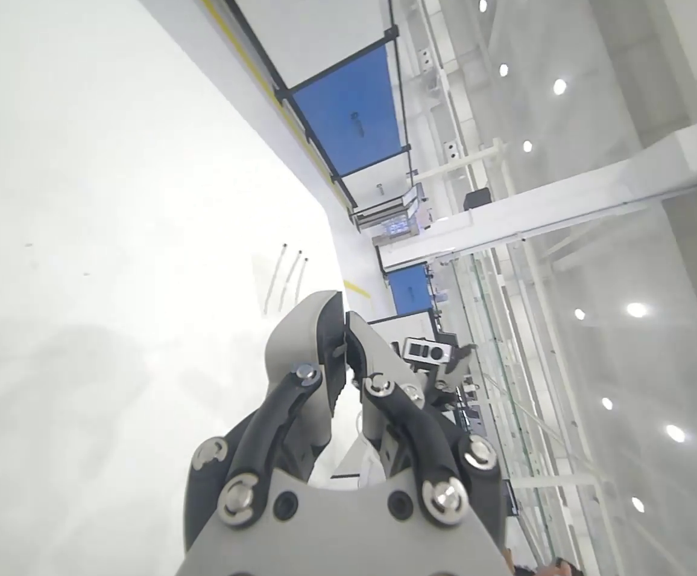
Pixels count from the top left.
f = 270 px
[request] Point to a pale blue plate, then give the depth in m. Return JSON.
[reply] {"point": null, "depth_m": null}
[request] Where in the image do you see the table, and how far from the camera (in m)? Return JSON.
[reply] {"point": [113, 187], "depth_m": 0.187}
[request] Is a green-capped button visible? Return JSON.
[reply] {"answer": false}
